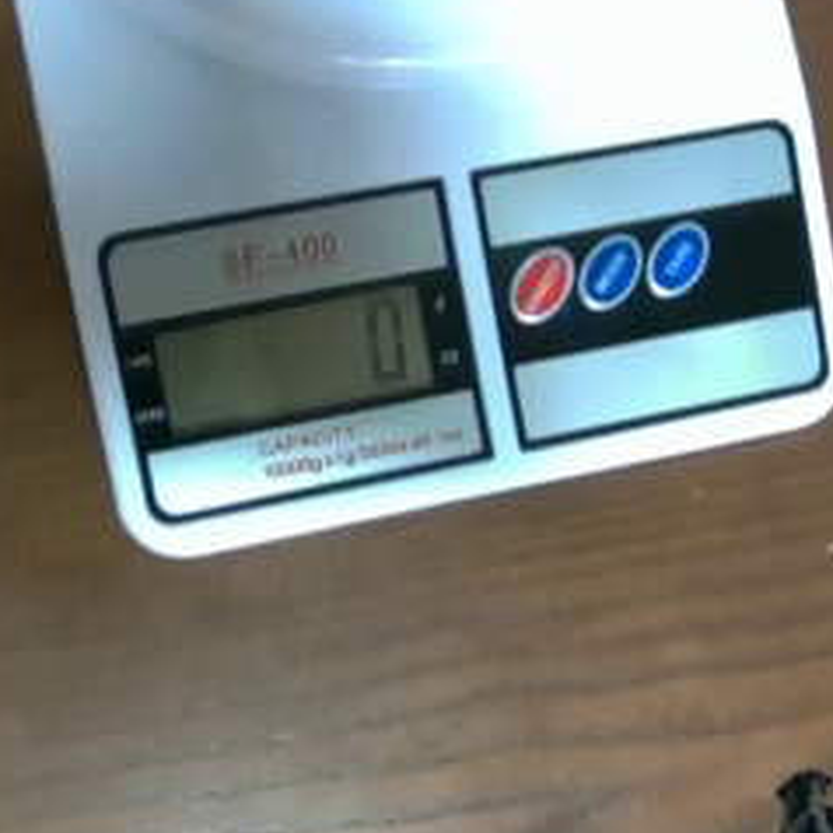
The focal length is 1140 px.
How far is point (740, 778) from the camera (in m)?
0.24
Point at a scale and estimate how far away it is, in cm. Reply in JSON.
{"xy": [421, 89], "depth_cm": 21.9}
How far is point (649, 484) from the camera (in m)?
0.24
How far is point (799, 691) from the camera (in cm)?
24.2
